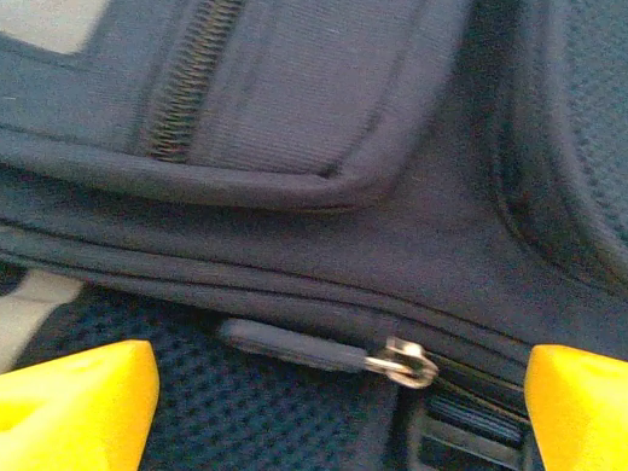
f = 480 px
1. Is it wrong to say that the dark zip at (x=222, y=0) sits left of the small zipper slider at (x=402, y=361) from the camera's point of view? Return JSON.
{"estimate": "no"}
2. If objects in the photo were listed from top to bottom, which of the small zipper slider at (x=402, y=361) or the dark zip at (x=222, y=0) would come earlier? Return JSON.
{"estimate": "the dark zip"}
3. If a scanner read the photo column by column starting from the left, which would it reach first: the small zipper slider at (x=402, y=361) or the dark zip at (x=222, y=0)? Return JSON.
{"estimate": "the dark zip"}
